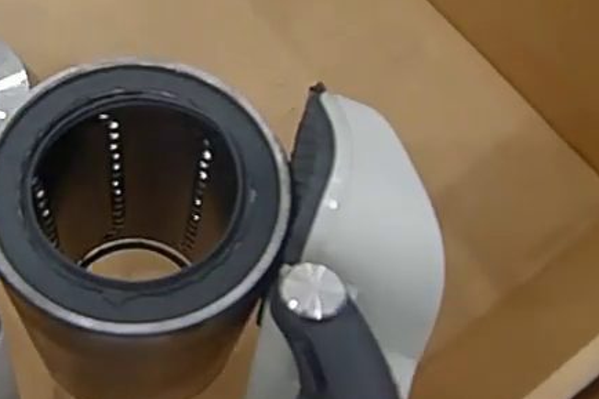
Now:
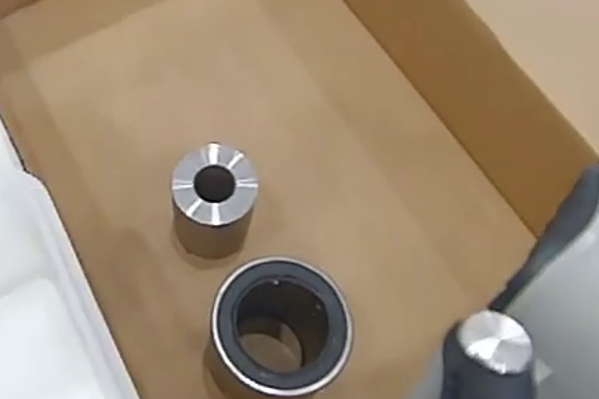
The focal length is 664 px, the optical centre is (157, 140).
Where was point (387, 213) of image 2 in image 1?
[275, 82]
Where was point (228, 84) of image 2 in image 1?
out of view
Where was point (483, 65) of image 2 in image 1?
out of view
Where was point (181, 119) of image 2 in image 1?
out of view
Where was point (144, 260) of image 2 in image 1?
out of view
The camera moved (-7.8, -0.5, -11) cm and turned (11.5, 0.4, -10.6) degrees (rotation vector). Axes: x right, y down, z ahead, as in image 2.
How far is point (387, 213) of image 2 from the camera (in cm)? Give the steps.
Match in image 1: (275, 82)
Lens distortion: small
With the camera's turn undone = (275, 82) rotated by (-11.5, -0.4, 10.6) degrees = (267, 237)
Disparity in x = 267 − 387 = -120 px
Pixels from centre = 267 − 157 = 110 px
Depth = (focal length × move right − pixels from centre × move ahead) / disparity = (664 × (-7.8) − 110 × (-11)) / (-120) = (-5179.2 − (-1210)) / (-120) = -3969.2 / (-120) = 33.1 cm
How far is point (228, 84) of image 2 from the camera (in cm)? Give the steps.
Match in image 1: out of view, so can't triangulate
Estimated depth ≈ 36.2 cm
